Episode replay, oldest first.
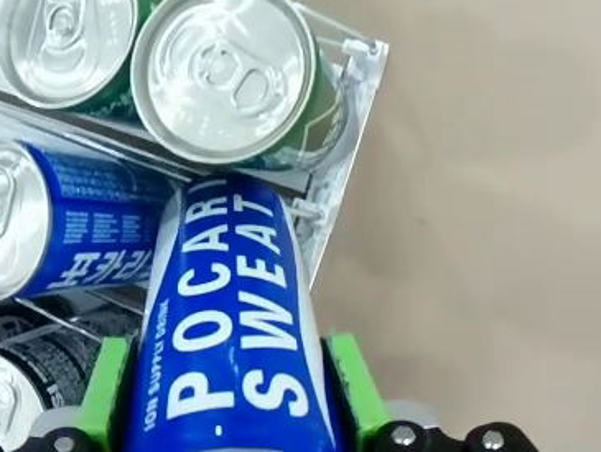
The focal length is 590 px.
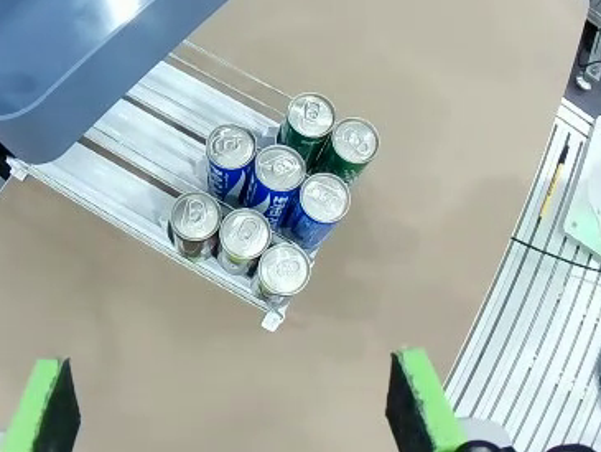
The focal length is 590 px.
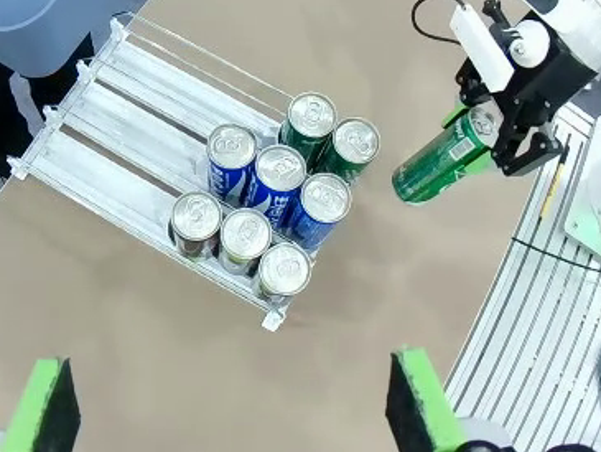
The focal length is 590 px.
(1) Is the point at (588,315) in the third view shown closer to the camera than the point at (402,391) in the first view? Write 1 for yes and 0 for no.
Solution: 0
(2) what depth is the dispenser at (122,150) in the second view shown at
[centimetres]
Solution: 63.8 cm.
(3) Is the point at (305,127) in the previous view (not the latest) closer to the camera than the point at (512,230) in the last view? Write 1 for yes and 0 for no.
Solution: 1
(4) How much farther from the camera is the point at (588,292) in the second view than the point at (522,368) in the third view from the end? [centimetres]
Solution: 47.7 cm.
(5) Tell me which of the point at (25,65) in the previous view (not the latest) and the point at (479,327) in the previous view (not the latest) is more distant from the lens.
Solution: The point at (479,327) in the previous view (not the latest).
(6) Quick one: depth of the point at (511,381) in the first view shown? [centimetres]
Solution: 28.2 cm.
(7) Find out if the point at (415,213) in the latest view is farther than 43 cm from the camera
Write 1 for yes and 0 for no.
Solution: 1
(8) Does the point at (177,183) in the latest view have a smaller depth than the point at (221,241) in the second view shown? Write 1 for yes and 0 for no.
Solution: 0
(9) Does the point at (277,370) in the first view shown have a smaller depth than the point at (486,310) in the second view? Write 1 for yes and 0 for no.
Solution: 1
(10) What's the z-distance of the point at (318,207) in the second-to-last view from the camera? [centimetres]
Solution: 54.1 cm.
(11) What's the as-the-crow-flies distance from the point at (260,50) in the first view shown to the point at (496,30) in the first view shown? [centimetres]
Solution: 17.0 cm.
